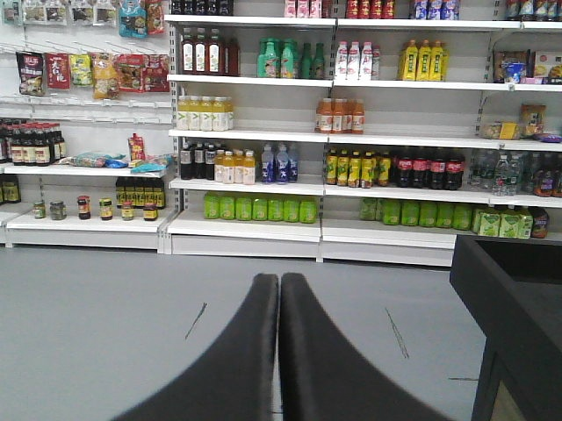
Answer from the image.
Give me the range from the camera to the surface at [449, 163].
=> 2.41 meters.
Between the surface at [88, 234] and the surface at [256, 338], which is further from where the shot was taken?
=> The surface at [88, 234].
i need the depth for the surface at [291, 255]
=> 2.45 meters.
